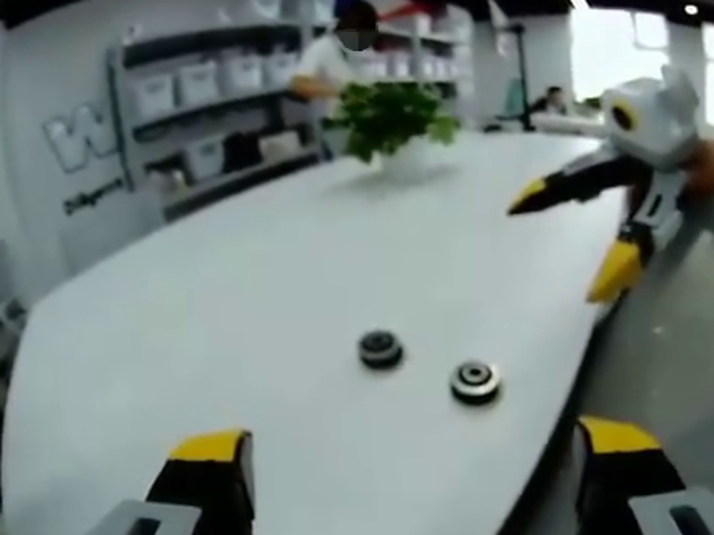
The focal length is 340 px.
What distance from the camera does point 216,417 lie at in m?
0.253

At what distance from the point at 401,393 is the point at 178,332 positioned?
0.298 metres

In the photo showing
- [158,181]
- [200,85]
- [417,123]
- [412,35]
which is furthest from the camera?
[412,35]

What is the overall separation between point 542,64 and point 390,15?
235.1 centimetres

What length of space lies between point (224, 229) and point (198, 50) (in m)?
2.190

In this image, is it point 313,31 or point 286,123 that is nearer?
point 313,31

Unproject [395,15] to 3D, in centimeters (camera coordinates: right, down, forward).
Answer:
(32.1, -287.1, 308.2)

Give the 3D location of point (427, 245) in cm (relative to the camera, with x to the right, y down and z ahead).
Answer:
(9.9, -3.2, 47.1)

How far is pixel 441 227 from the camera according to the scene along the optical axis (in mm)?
518

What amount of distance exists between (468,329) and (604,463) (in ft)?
0.771

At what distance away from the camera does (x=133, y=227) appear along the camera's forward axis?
1.060 meters

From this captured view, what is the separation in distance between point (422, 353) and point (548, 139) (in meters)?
1.377

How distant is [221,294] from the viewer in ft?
1.496

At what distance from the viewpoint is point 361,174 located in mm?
1005

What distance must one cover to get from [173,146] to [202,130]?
0.266 meters

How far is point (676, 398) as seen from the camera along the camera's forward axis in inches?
4.79

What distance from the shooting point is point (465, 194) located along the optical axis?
0.662m

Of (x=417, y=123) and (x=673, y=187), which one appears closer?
(x=673, y=187)

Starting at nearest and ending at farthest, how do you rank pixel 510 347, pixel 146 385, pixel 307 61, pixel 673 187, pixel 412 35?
pixel 673 187, pixel 510 347, pixel 146 385, pixel 307 61, pixel 412 35

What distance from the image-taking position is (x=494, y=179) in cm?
73.8

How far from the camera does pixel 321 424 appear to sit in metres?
0.234

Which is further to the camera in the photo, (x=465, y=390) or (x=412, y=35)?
(x=412, y=35)

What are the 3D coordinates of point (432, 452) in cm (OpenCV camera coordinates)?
(4.5, 12.0, 19.3)
